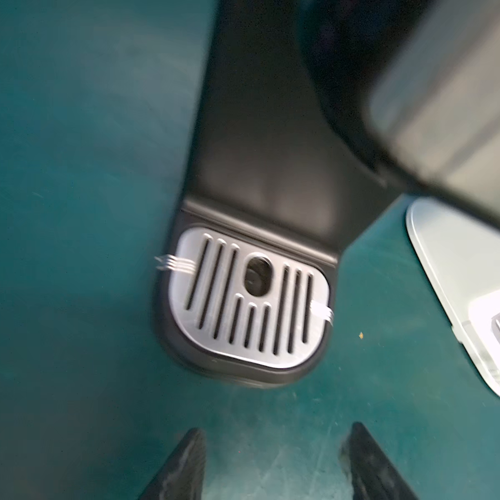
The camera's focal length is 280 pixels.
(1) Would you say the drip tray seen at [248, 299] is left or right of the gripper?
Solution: For the drip tray seen at [248, 299], it's left.
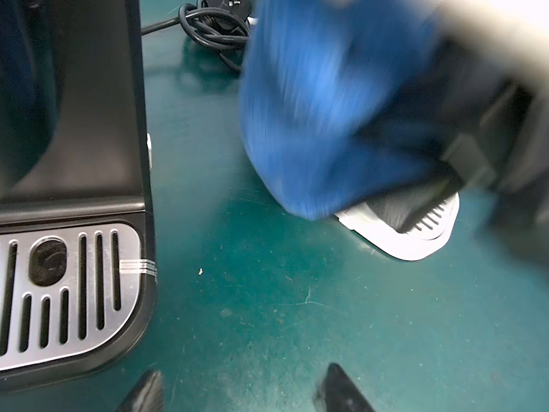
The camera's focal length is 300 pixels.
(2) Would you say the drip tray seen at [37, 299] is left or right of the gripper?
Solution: For the drip tray seen at [37, 299], it's left.
